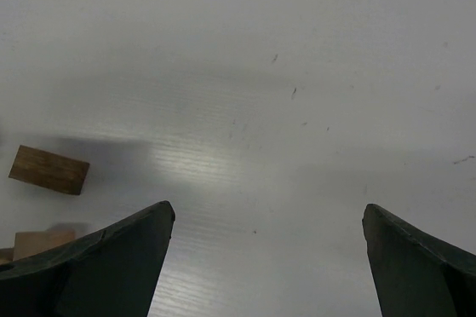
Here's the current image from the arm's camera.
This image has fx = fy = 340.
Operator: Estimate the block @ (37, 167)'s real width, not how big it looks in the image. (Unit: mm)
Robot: 29 mm
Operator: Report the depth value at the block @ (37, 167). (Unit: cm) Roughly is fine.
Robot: 28 cm
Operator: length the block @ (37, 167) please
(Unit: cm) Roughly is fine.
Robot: 6 cm
